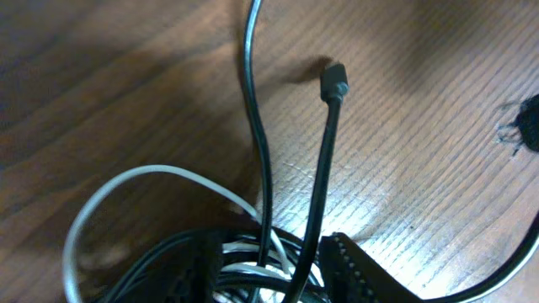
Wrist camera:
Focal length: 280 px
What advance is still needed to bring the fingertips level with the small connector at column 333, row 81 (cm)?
The small connector at column 333, row 81 is 4.6 centimeters ahead.
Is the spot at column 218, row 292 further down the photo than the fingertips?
Yes.
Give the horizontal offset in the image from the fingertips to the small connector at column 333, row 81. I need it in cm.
For the small connector at column 333, row 81: 2.7 centimeters to the right.
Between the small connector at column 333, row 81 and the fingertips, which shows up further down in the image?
In the image, the fingertips appear further down.
